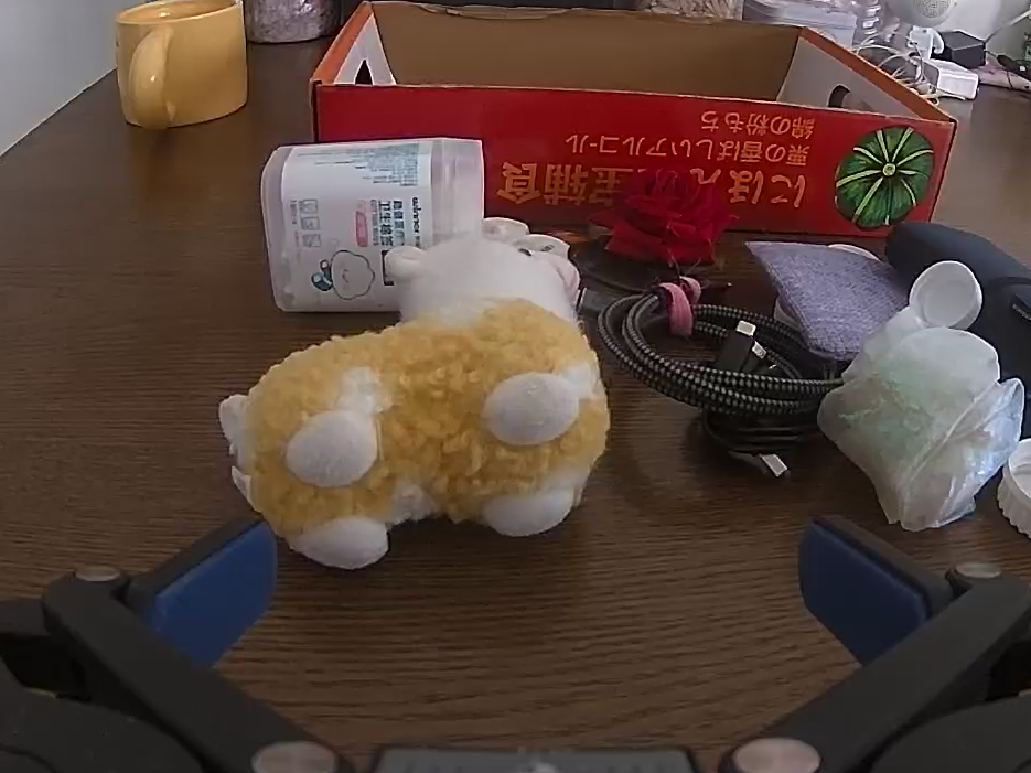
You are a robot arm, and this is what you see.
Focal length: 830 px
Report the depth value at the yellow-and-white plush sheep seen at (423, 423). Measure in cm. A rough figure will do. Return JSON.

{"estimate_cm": 20}

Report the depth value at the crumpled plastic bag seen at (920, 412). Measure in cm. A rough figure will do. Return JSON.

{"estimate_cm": 22}

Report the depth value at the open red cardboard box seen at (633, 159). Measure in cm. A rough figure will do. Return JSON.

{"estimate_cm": 38}

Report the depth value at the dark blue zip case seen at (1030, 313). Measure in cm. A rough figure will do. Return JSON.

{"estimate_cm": 27}

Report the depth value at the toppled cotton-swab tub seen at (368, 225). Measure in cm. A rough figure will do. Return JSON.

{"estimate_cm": 30}

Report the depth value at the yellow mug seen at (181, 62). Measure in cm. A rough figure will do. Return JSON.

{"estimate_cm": 49}

